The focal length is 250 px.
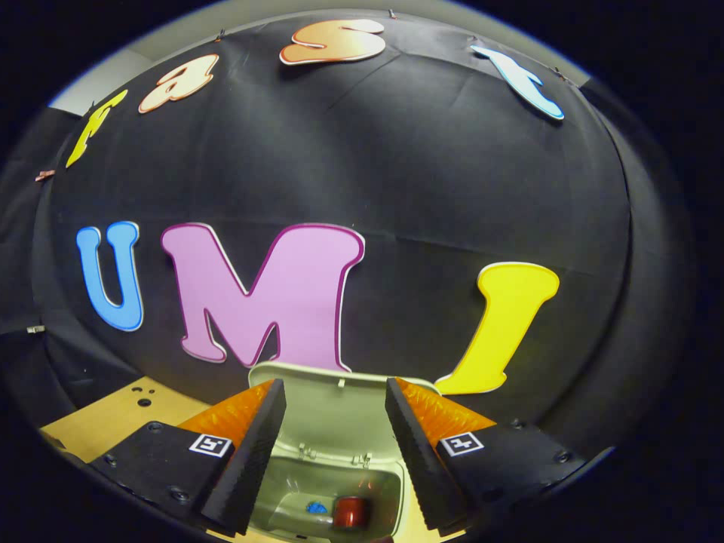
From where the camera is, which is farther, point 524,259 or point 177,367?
point 177,367

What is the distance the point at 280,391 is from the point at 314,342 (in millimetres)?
224

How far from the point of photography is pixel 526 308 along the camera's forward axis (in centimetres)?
30.5

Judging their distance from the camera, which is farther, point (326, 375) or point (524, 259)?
point (524, 259)

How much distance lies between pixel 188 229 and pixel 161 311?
0.689 feet

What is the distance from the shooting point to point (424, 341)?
0.34 metres

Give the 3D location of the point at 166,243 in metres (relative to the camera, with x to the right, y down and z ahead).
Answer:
(-0.327, -0.057, 0.310)

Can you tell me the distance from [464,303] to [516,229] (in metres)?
0.14

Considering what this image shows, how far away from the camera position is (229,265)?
315 millimetres

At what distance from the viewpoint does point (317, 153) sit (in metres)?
0.28

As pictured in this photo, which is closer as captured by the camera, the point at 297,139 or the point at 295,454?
the point at 295,454

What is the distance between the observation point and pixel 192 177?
11.26 inches

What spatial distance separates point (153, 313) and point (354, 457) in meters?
0.47

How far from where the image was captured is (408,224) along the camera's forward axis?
29.5cm

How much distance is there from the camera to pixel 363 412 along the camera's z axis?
186 mm

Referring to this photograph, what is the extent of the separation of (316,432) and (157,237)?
42.5 cm

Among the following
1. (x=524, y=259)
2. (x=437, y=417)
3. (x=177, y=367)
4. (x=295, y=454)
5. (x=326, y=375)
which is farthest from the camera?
(x=177, y=367)

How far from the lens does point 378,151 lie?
27.6 centimetres

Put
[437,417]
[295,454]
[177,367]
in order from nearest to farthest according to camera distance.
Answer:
[437,417] < [295,454] < [177,367]

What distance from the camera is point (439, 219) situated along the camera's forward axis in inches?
11.43

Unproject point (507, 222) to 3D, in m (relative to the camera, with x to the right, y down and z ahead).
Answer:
(0.199, -0.075, 0.282)

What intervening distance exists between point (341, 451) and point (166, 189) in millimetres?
515

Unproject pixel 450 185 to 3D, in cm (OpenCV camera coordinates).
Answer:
(11.5, -12.4, 27.9)
